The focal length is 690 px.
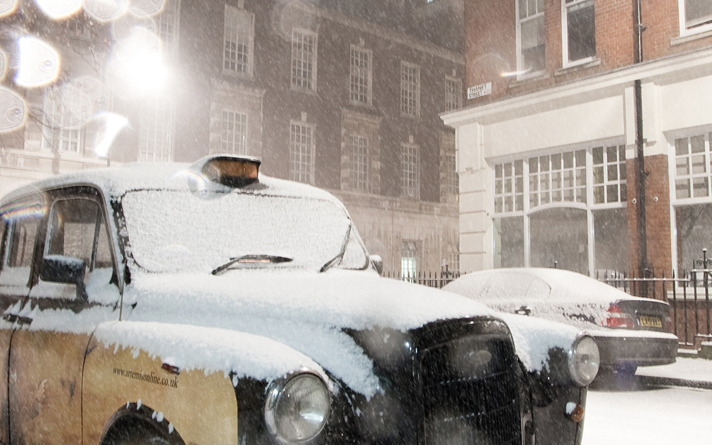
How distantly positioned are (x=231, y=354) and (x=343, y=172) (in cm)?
2990

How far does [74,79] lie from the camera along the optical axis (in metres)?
24.4

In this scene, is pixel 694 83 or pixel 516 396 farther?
pixel 694 83

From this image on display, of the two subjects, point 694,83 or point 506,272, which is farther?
point 694,83

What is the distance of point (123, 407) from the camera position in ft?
8.88

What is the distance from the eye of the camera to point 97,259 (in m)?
3.52

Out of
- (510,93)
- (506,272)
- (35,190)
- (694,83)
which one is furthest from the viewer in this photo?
(510,93)

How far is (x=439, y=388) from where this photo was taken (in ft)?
8.29

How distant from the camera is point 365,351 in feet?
8.08

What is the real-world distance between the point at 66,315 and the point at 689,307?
11299 millimetres

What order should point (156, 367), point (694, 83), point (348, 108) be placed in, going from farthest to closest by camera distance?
point (348, 108), point (694, 83), point (156, 367)

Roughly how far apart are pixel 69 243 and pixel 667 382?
7.85 m

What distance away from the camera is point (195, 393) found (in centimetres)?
235

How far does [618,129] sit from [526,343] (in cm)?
1147

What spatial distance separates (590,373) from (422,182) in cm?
3247

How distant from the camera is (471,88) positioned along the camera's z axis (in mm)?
16520

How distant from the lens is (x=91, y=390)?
2.97 metres

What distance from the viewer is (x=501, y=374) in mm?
2763

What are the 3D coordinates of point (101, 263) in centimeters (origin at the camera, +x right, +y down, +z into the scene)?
(-127, 21, 347)

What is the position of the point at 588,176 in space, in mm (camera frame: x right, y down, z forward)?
(4818, -943, 14133)

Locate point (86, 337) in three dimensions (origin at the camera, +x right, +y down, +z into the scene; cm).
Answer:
(-123, 53, 316)

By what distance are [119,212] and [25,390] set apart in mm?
1138

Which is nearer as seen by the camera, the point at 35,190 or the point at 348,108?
the point at 35,190
